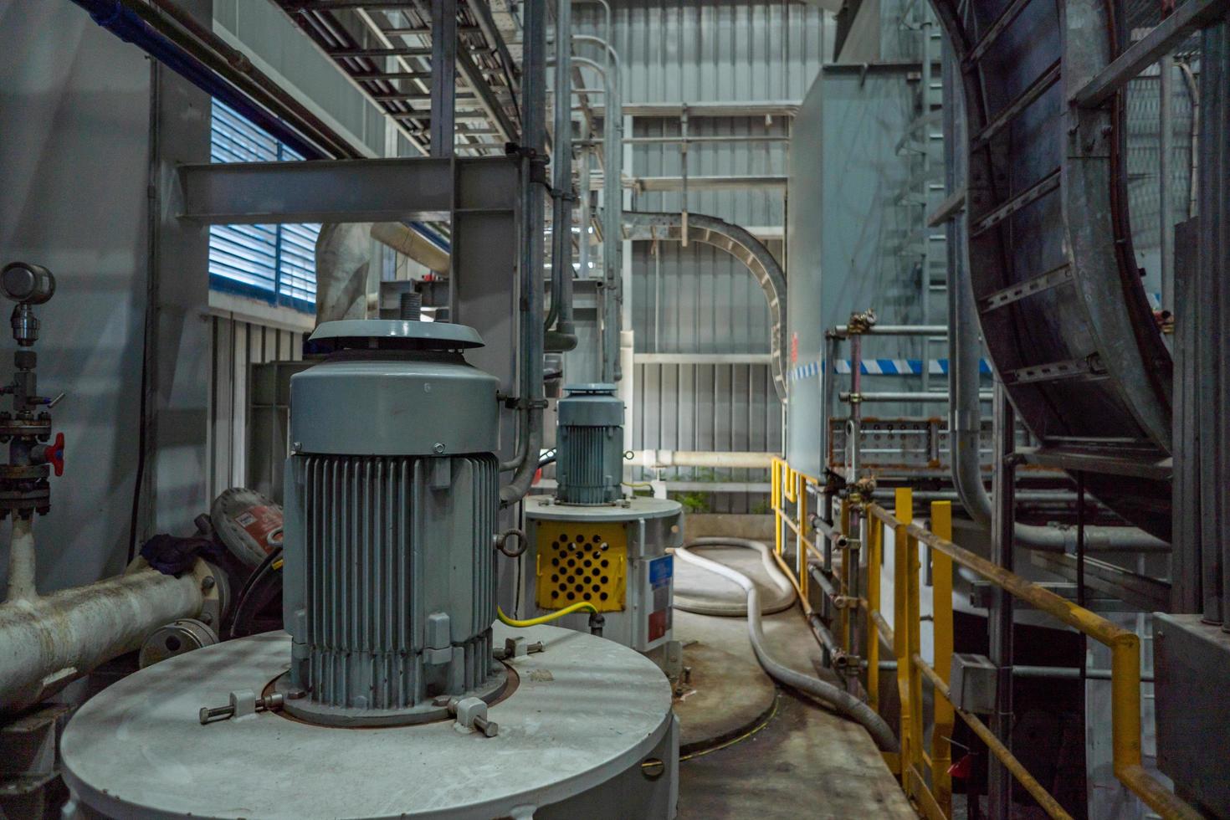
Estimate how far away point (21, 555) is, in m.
2.410
